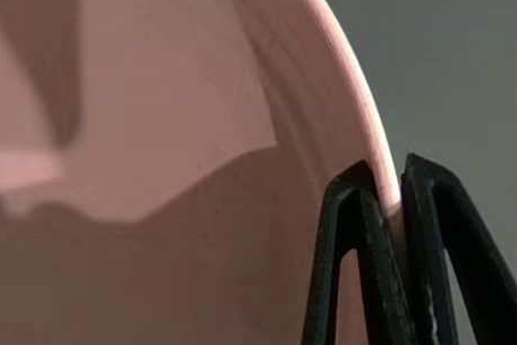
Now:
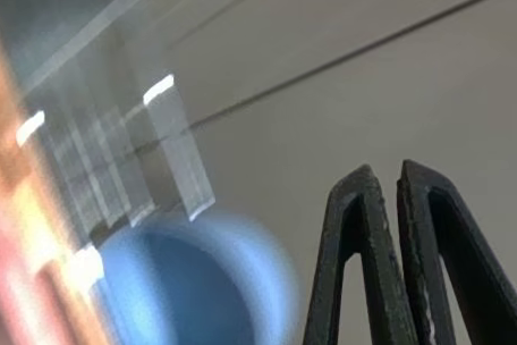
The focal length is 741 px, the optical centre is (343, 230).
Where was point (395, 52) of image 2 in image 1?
out of view
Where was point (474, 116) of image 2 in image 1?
out of view
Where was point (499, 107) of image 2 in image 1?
out of view
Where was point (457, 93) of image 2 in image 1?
out of view
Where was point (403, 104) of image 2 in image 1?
out of view
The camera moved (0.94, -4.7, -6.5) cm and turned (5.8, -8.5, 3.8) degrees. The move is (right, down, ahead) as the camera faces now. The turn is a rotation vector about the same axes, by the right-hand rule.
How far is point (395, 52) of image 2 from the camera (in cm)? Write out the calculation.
Same point in image 1: out of view, so can't triangulate
Depth by eye ≈ 47.2 cm
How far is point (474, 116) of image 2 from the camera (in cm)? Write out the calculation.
Same point in image 1: out of view, so can't triangulate
Depth by eye ≈ 44.0 cm
